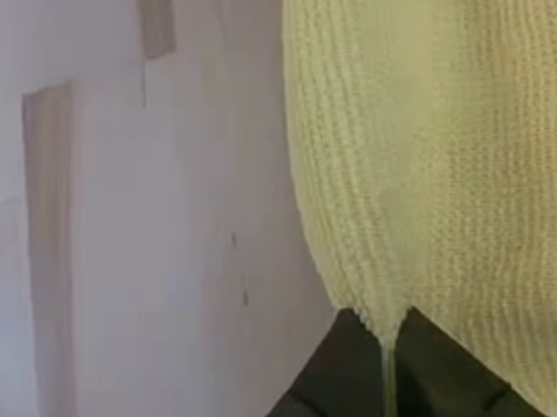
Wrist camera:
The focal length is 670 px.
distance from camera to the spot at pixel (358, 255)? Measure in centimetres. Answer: 11 cm
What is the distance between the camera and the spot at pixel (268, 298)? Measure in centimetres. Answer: 14 cm
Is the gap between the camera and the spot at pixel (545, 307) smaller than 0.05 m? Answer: No
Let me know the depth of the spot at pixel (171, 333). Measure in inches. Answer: 6 in
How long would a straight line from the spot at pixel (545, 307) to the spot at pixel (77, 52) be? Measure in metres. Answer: 0.13 m
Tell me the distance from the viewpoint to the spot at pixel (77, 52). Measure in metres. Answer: 0.17 m
